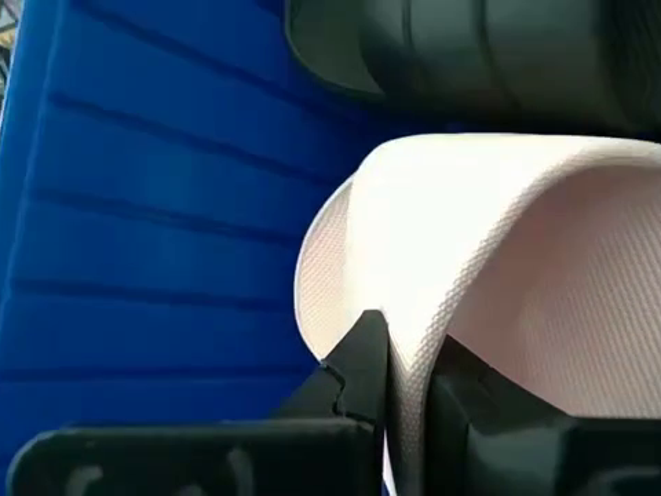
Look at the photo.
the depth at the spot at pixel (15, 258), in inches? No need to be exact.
~6 in
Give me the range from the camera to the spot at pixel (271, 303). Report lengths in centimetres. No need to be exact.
~21 cm
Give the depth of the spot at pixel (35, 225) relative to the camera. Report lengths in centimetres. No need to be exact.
~15 cm
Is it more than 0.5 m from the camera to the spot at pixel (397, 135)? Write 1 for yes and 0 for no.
0
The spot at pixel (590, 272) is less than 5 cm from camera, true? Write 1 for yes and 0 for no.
0
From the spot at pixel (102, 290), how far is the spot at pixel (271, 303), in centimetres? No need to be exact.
~7 cm
